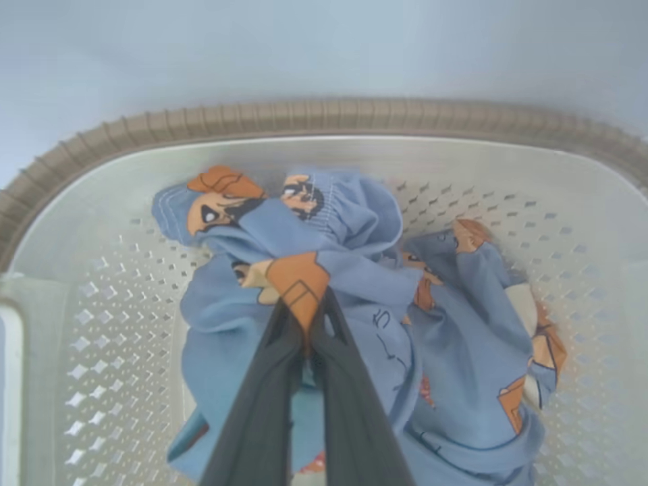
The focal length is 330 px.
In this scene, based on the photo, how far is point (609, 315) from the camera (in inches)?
6.92

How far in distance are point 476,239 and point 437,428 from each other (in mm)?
110

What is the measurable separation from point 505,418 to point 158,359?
7.35 inches

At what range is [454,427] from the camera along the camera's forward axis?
18.0 centimetres

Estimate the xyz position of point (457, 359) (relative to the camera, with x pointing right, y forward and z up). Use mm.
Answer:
(74, 188, -65)

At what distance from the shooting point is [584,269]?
179 millimetres

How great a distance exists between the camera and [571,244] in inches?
6.89

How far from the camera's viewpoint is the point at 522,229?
0.18m

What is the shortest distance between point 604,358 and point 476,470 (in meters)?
0.09

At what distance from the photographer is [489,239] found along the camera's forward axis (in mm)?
199

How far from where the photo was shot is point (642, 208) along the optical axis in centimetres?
13.7

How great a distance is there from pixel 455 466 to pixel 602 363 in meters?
0.10

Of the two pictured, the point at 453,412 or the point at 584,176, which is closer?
the point at 584,176

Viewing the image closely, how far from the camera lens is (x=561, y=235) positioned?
0.572 feet

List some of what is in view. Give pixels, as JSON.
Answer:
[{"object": "basket", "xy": [323, 119]}]

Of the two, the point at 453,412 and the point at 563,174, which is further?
the point at 453,412

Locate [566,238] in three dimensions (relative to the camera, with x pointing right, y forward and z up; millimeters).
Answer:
(126, 174, 2)
